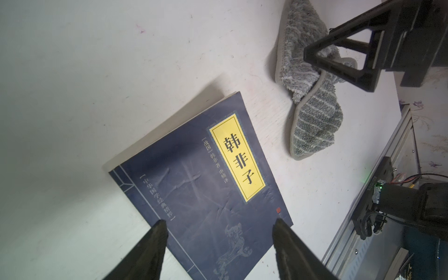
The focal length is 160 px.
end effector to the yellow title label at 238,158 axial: 80 millimeters
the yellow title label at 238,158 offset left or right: Right: 18 millimeters
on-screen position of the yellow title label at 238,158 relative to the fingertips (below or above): Above
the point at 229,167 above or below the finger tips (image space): Above
